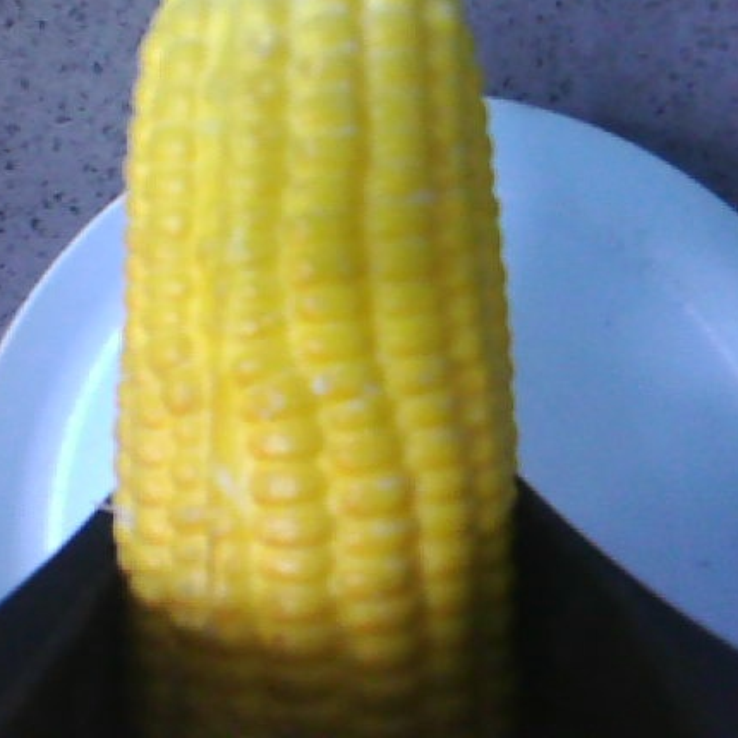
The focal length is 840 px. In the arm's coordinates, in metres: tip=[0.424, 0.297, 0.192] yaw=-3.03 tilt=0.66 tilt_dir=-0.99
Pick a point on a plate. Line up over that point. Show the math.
Plate: at (689, 376)
Where the gripper would land: (325, 538)
Error right in the image ≈ 0.052 m
Error up in the image ≈ 0.027 m
Image right, in the arm's axes = (cos(yaw), sin(yaw)) = (cos(-3.03), sin(-3.03)) = (-0.994, -0.111)
Image up, in the arm's axes = (-sin(yaw), cos(yaw)) = (0.111, -0.994)
Move = error right × image right + error up × image up = 0.052 × (-0.994, -0.111) + 0.027 × (0.111, -0.994) = (-0.049, -0.033) m
Target = tip + move = (0.424, 0.297) + (-0.049, -0.033) = (0.375, 0.264) m
Length of the move = √((-0.049)² + (-0.033)²) = 0.059 m
Lined up before the move (within 0.02 m)? 0.059 ≥ 0.02, so no
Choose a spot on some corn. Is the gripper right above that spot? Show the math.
Corn: at (314, 496)
Where the gripper would land: (325, 538)
Error right in the image ≈ 0.012 m
Error up in the image ≈ 0.006 m
Image right, in the arm's axes = (cos(yaw), sin(yaw)) = (cos(-3.03), sin(-3.03)) = (-0.994, -0.111)
Image up, in the arm's axes = (-sin(yaw), cos(yaw)) = (0.111, -0.994)
Move = error right × image right + error up × image up = 0.012 × (-0.994, -0.111) + 0.006 × (0.111, -0.994) = (-0.011, -0.007) m
Target = tip + move = (0.424, 0.297) + (-0.011, -0.007) = (0.413, 0.290) m
Length of the move = √((-0.011)² + (-0.007)²) = 0.013 m
Lined up (within 0.02 m)? 0.013 < 0.02, so yes
